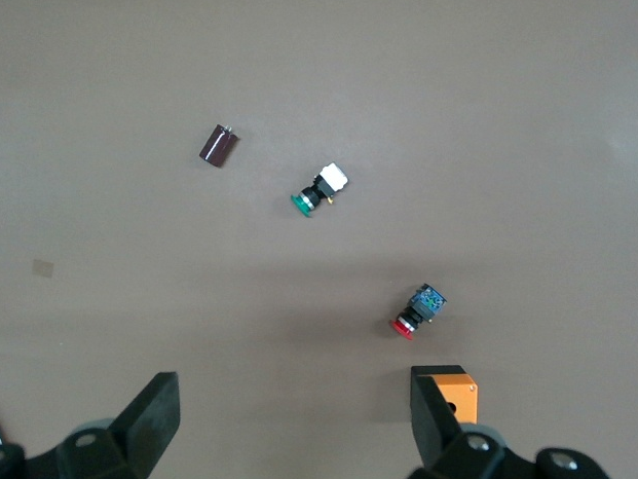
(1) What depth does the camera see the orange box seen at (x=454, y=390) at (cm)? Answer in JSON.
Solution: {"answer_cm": 52.9}
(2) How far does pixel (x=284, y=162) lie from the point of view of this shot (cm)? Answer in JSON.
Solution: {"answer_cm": 56.1}
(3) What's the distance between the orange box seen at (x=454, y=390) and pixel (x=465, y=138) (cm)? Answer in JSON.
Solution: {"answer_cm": 34.5}
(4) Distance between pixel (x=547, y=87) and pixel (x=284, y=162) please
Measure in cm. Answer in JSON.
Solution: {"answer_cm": 37.9}
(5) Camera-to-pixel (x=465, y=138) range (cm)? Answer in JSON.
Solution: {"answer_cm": 55.0}
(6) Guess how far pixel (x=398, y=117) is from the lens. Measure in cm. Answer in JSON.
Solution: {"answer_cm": 55.0}
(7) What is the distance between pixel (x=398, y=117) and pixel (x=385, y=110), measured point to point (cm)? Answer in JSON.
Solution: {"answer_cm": 2.0}
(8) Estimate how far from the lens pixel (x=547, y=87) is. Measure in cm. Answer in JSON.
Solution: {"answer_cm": 54.0}
